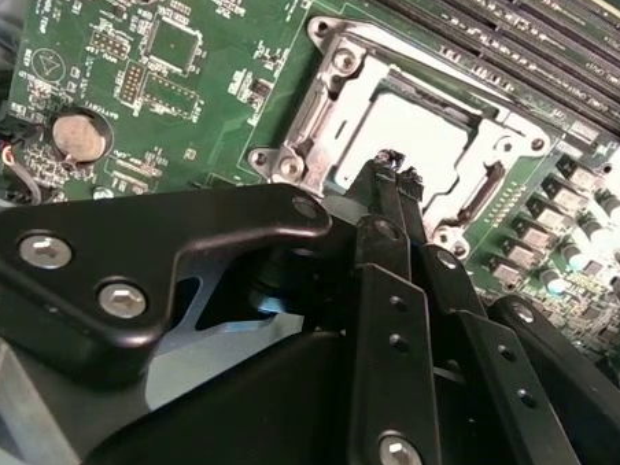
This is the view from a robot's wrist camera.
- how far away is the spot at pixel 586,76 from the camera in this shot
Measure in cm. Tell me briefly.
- The distance between the lens and the spot at pixel 586,76 is 19.0 centimeters.
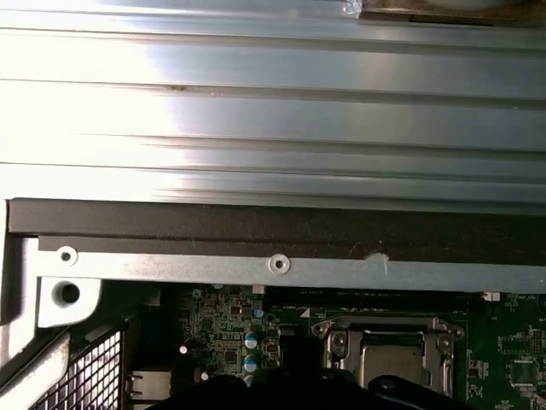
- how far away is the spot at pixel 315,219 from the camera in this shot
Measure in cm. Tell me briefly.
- The distance between the lens and the spot at pixel 315,219 is 7.8 centimeters.
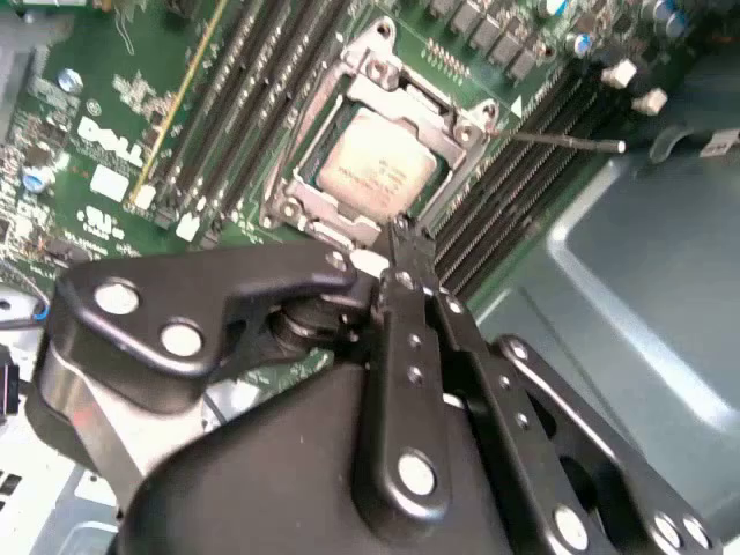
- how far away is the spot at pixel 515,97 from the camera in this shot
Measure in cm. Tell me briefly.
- The distance between the lens and the spot at pixel 515,97 is 19.5 centimeters.
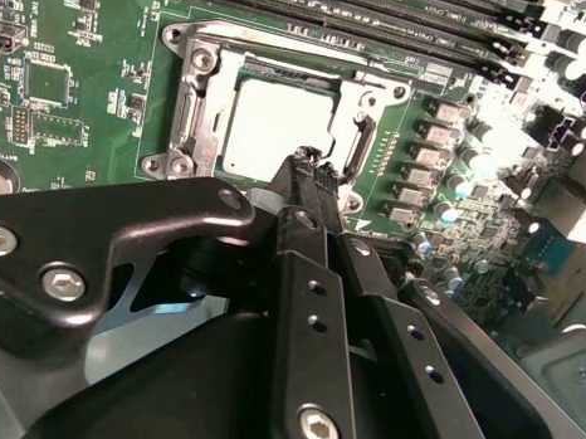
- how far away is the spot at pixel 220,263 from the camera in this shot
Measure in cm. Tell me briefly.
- The distance between the lens and the spot at pixel 220,263 is 11.0 centimeters.
